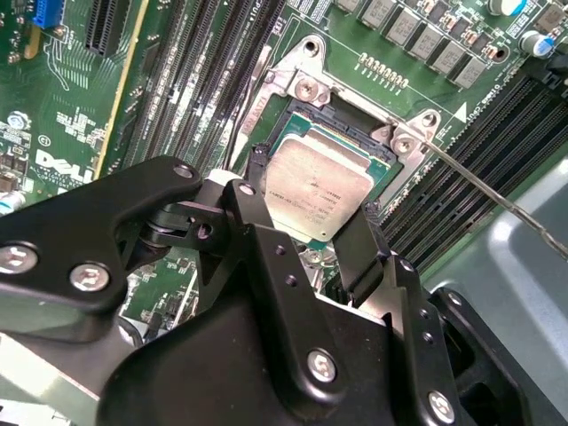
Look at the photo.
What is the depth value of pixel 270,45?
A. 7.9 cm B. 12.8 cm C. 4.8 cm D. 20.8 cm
B. 12.8 cm
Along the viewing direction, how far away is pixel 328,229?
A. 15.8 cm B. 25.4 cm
A. 15.8 cm
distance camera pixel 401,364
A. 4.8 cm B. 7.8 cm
B. 7.8 cm
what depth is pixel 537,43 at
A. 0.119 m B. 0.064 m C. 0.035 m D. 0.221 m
A. 0.119 m
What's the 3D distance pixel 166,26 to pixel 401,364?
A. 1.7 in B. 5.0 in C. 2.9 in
B. 5.0 in
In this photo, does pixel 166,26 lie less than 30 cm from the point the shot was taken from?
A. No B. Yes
B. Yes
